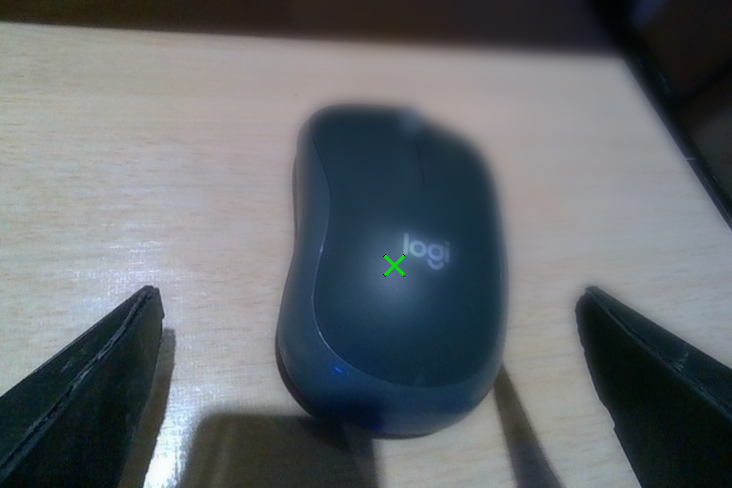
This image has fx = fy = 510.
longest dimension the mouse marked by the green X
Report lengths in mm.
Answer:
Best guess, 85 mm.
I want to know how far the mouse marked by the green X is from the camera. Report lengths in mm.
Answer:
Around 109 mm.
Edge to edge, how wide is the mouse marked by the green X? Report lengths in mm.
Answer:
I'd put it at 51 mm.
